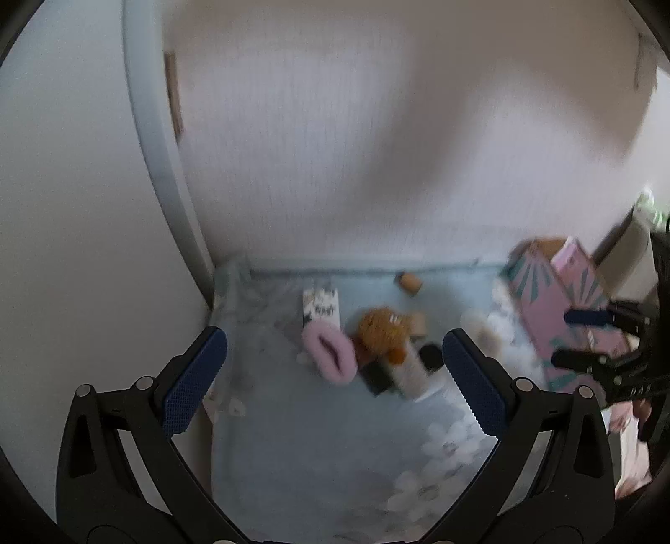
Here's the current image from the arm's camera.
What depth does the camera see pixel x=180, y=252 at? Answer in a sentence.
The distance from the camera to pixel x=180, y=252 is 274 millimeters.
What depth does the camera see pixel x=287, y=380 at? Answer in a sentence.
The distance from the camera to pixel x=287, y=380 is 275 millimeters.
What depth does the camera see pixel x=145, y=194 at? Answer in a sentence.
The distance from the camera to pixel x=145, y=194 is 198 millimeters.
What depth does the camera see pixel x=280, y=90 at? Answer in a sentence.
The distance from the camera to pixel x=280, y=90 is 192 millimeters.
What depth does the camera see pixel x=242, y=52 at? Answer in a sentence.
The distance from the camera to pixel x=242, y=52 is 157 millimeters.
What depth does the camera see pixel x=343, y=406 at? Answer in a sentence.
The distance from the camera to pixel x=343, y=406 is 262 millimeters.
